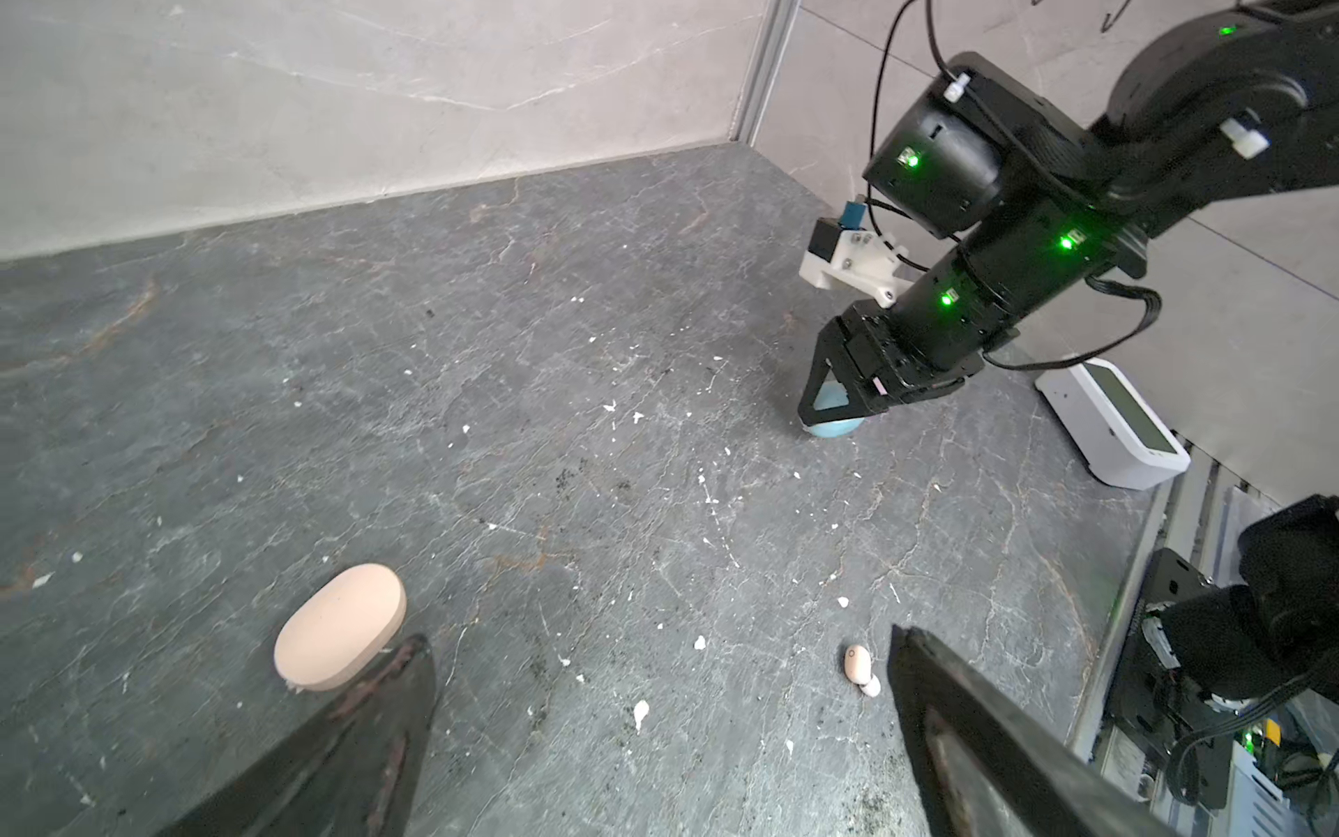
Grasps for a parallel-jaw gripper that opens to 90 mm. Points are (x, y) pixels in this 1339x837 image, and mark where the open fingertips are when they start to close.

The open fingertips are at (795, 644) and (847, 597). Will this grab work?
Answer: No

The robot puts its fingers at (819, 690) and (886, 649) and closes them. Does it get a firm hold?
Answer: Yes

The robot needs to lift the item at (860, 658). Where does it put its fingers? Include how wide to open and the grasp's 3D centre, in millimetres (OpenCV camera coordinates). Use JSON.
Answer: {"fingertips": [[824, 695], [882, 648]], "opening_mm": 56, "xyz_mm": [122, 168, 306]}

